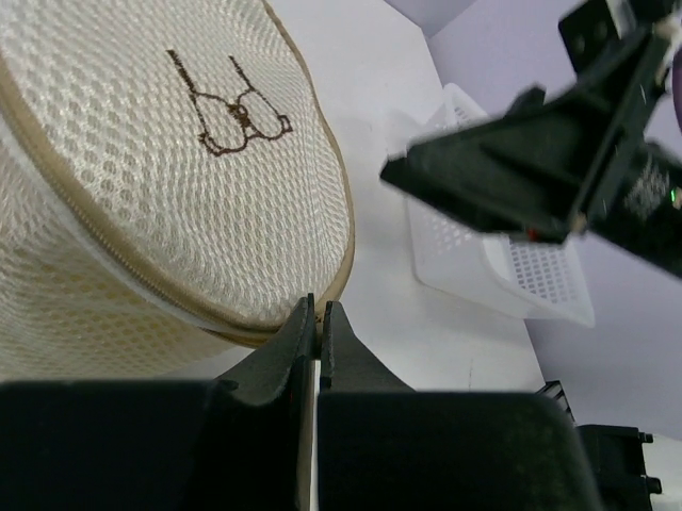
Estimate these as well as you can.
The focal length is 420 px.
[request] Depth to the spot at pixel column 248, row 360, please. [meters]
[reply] I'd estimate 0.091 meters.
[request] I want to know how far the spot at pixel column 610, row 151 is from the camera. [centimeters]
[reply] I'd estimate 19.9 centimeters.
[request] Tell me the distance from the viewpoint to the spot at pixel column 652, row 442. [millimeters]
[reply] 387 millimeters.
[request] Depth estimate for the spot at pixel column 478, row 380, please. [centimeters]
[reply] About 52.4 centimeters.
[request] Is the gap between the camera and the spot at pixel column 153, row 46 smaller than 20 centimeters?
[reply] Yes
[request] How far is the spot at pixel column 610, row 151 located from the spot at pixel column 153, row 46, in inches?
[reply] Approximately 7.9 inches.
